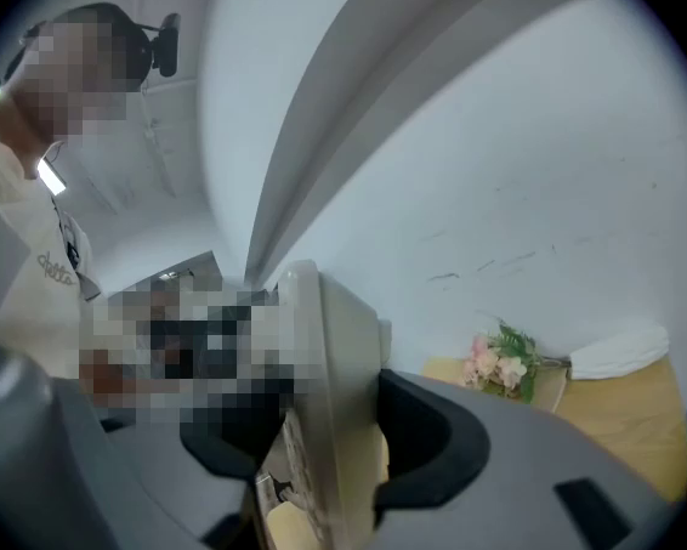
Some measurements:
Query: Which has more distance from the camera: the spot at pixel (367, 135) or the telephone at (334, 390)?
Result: the spot at pixel (367, 135)
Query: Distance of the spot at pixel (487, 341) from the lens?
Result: 27.3 centimetres
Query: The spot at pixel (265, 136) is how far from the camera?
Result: 45.1 centimetres
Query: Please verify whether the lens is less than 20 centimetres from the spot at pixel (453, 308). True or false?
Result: false
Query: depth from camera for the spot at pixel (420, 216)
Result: 41.1 centimetres
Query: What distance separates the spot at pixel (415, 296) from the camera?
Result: 51.2 centimetres
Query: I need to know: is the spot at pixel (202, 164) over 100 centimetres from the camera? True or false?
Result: true
